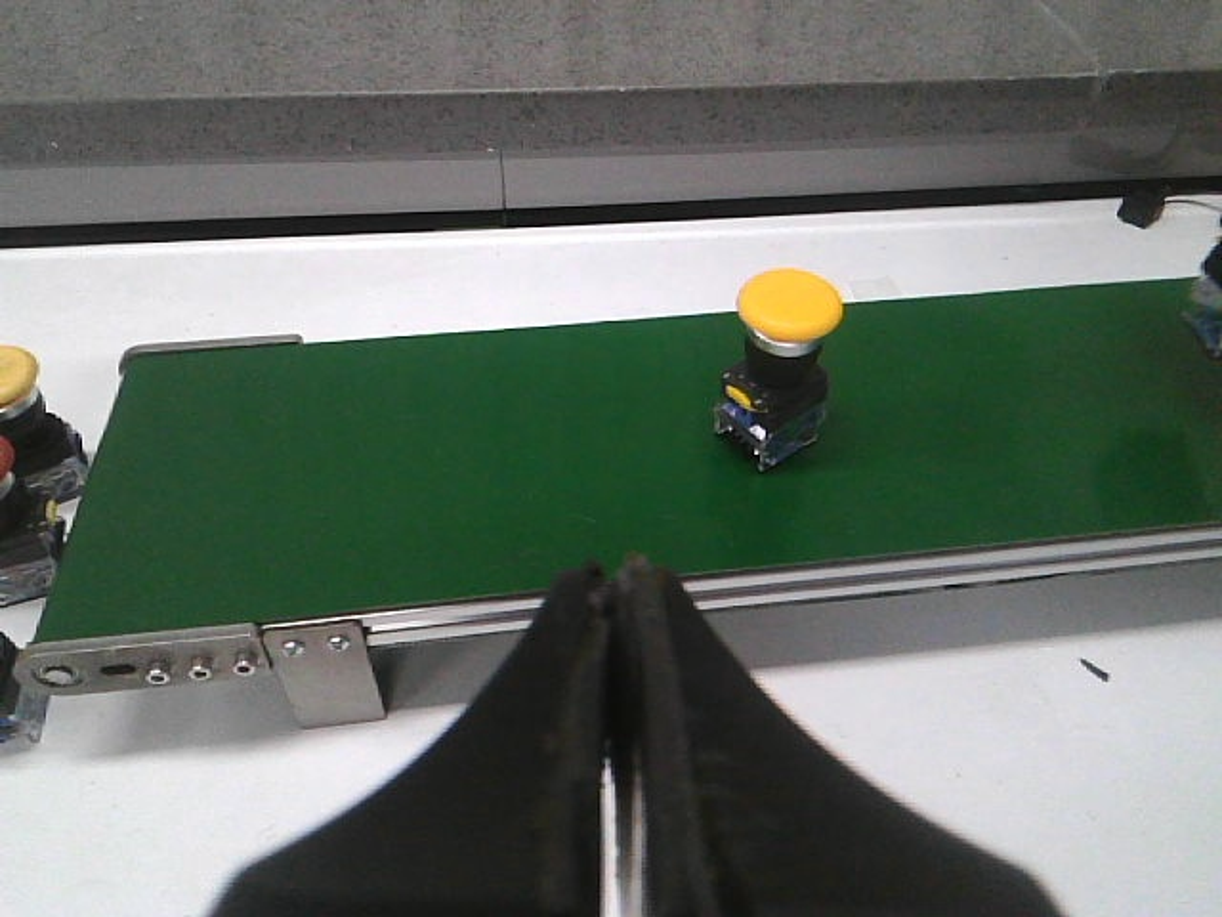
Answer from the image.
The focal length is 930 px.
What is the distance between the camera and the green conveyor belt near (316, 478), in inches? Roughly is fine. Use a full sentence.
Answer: From where the picture was taken, the green conveyor belt near (316, 478) is about 15 in away.
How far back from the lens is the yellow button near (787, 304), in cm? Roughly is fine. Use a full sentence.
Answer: The depth of the yellow button near (787, 304) is 34 cm.
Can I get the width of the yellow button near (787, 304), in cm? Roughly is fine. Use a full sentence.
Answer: In reality, the yellow button near (787, 304) is 4 cm wide.
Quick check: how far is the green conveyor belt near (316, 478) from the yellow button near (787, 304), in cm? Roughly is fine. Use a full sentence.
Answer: The actual distance between the green conveyor belt near (316, 478) and the yellow button near (787, 304) is close to 19 cm.
